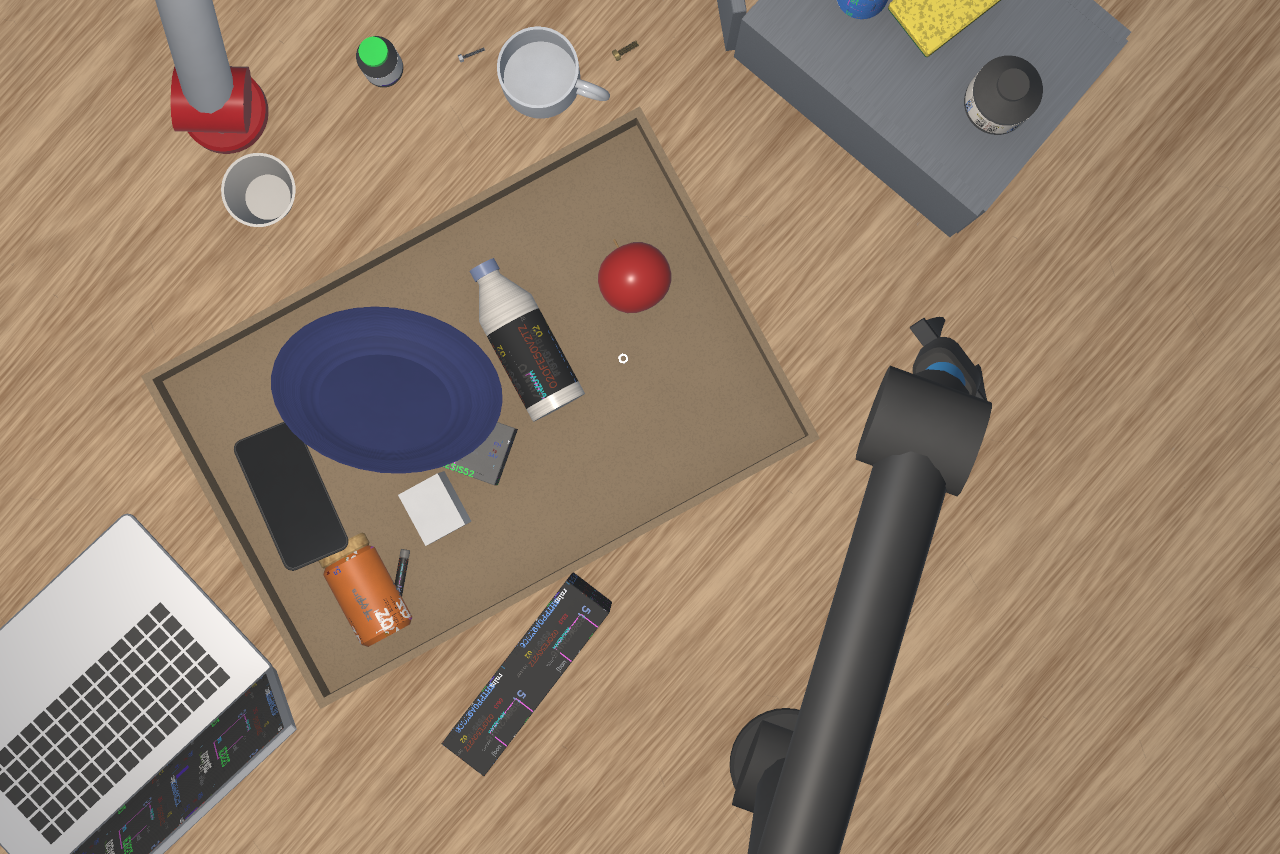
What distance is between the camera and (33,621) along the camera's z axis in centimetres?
339.7

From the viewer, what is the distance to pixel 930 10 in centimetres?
310.8

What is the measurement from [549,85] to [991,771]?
0.881 metres

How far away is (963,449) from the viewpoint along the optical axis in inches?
113.22

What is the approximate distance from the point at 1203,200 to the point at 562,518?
2.538ft

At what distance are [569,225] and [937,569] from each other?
0.544m

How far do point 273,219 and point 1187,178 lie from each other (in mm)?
988

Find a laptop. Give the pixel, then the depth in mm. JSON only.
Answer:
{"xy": [126, 704], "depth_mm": 3396}

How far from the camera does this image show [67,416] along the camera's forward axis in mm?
3413

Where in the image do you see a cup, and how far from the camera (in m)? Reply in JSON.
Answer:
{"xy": [258, 190], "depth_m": 3.412}

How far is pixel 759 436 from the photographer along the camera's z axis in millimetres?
3408

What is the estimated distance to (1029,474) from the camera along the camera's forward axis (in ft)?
11.189

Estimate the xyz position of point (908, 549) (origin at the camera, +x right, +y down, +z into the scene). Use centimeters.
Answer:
(24.4, 11.1, 286.9)

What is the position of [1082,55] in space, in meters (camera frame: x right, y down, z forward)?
(0.439, -0.369, 3.134)

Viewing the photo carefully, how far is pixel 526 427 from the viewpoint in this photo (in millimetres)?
3409

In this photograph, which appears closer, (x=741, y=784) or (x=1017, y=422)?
(x=741, y=784)

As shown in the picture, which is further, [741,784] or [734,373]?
[734,373]

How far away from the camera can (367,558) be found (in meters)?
3.344
